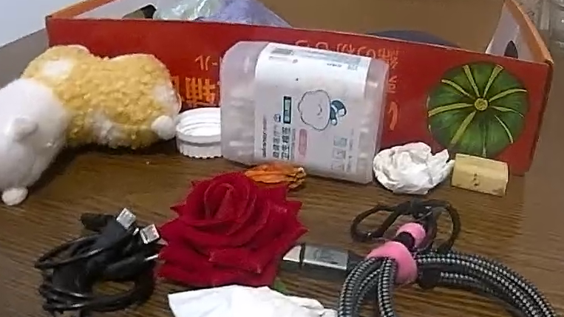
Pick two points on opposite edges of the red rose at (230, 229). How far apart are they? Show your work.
Real size: about 6.0 cm
Opposite edges: (160, 231), (304, 227)
Size in the image = sqrt((304 - 160)^2 + (231 - 227)^2) = 144 px
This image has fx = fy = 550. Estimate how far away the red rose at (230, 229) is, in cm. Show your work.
Distance from the camera = focal length * real size / size in the image = 550 * 6.0 / 144 = 22.9 cm
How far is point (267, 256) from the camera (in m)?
0.213
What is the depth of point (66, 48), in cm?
33.2
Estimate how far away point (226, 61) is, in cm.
27.9
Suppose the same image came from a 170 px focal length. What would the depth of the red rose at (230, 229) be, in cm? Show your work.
Distance from the camera = focal length * real size / size in the image = 170 * 6.0 / 144 = 7.1 cm
